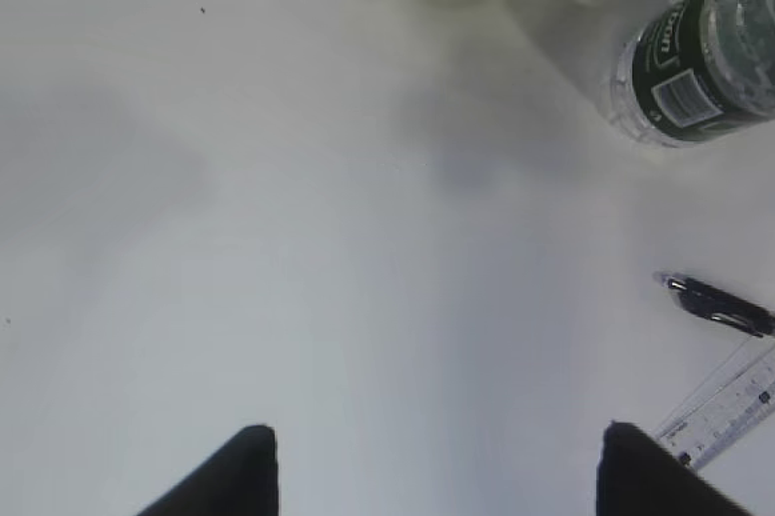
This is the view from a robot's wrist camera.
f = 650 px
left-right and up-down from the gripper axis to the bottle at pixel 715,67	Right by 10.0 cm; up by 6.5 cm
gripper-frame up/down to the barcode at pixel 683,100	Up by 5.2 cm
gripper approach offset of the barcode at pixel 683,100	17.3 cm
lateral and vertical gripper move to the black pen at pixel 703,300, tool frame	Right by 13.3 cm; down by 4.5 cm
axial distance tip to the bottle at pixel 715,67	14.9 cm
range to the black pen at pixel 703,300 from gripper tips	24.7 cm
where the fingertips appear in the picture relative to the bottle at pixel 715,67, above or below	Below
